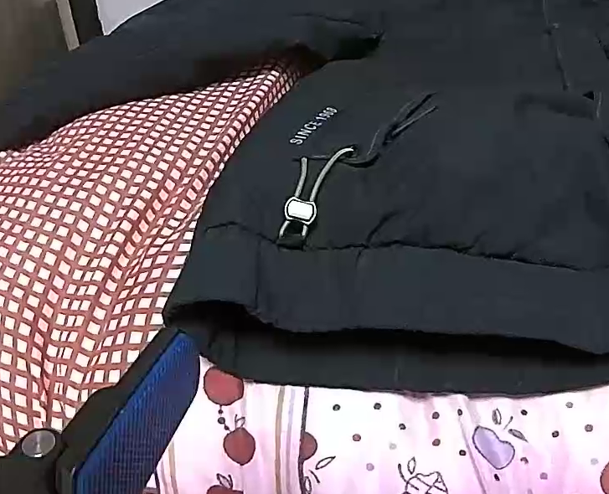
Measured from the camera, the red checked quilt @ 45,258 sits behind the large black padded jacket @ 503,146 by four centimetres.
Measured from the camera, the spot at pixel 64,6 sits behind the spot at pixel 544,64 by eighty centimetres.
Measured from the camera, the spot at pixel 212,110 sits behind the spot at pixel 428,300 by eighteen centimetres.
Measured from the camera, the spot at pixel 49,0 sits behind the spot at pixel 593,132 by one hundred centimetres.
